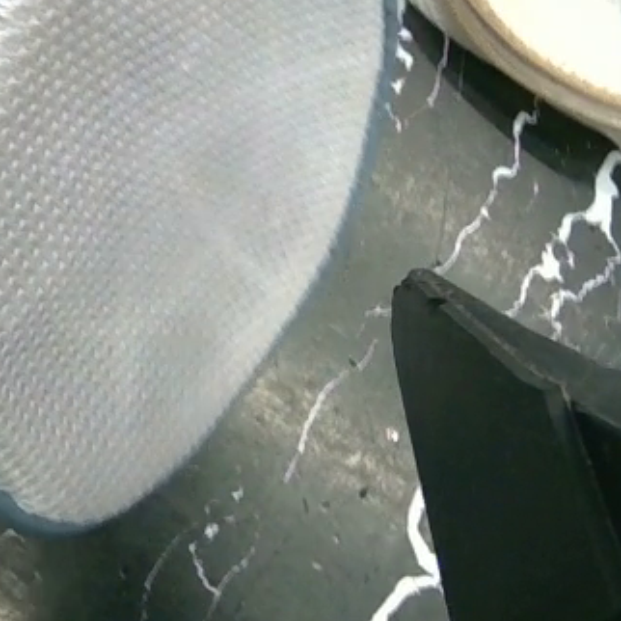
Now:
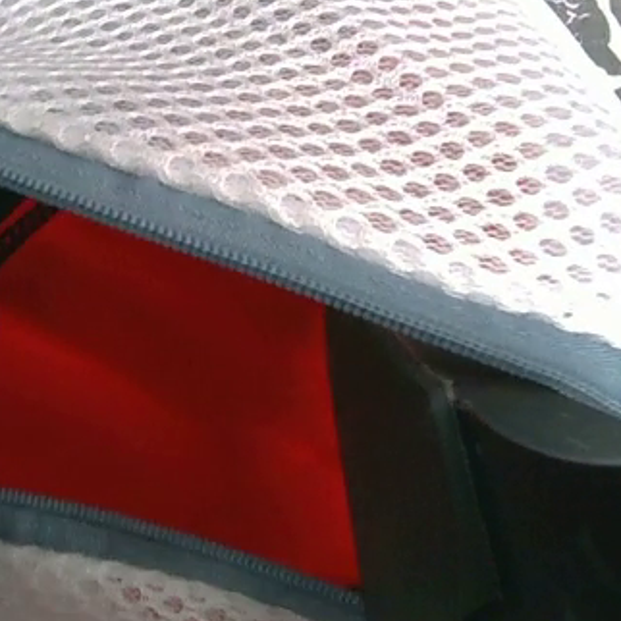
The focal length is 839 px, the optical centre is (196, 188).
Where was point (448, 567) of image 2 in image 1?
on the gripper
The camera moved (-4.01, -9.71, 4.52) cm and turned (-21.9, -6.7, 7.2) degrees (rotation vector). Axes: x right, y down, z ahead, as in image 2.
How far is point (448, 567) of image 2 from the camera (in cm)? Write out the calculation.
In image 1: it moves with the camera, so can't triangulate
Depth ≈ 8.1 cm
